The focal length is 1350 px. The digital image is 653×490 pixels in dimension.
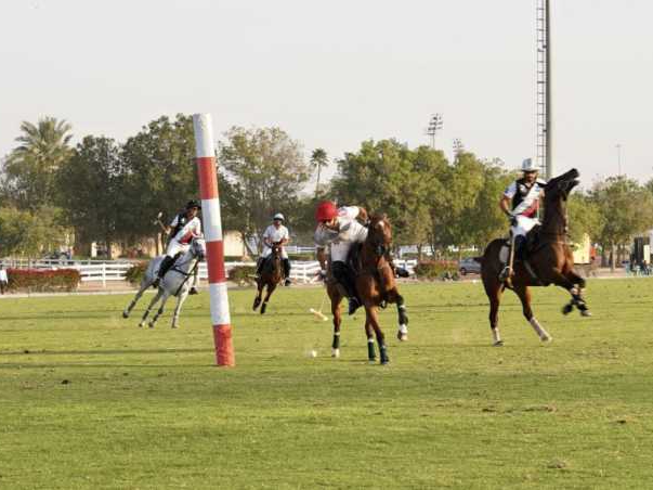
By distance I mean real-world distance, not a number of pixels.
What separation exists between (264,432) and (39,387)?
15.3 ft

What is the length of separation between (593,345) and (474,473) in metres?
11.2

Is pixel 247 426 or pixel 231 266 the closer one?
pixel 247 426

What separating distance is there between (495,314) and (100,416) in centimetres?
1010

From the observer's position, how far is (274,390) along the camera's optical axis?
1382 cm

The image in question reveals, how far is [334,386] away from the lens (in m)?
14.2

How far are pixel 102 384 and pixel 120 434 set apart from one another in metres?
4.23

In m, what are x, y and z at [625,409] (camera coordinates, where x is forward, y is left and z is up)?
(11.73, -2.60, -1.43)

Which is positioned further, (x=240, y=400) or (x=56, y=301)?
(x=56, y=301)

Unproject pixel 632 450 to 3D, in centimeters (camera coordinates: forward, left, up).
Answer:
(954, -217, -145)

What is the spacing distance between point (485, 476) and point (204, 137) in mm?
8283

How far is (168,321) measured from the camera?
1143 inches

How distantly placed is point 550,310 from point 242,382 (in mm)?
18235

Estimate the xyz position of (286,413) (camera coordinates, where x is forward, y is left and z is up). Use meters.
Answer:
(11.84, 0.35, -1.48)

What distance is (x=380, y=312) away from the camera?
3215 cm

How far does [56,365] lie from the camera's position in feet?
57.8

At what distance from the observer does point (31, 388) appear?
1445 centimetres

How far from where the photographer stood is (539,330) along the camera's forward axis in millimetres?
20566

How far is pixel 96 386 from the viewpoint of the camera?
1461 centimetres

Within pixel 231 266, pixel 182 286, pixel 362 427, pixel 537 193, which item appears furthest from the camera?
pixel 231 266

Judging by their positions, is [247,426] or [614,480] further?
[247,426]

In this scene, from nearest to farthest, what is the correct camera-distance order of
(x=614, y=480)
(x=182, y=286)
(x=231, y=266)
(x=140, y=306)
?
(x=614, y=480)
(x=182, y=286)
(x=140, y=306)
(x=231, y=266)

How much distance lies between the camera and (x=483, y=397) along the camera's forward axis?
1289cm
